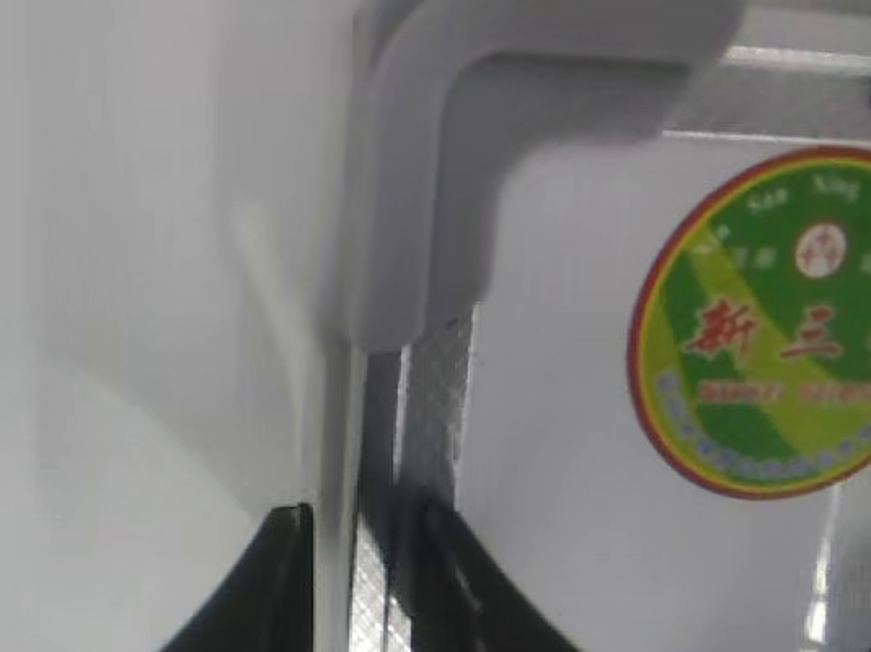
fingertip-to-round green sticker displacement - 6.0 centimetres to the right, 3.6 centimetres up, 1.7 centimetres forward.
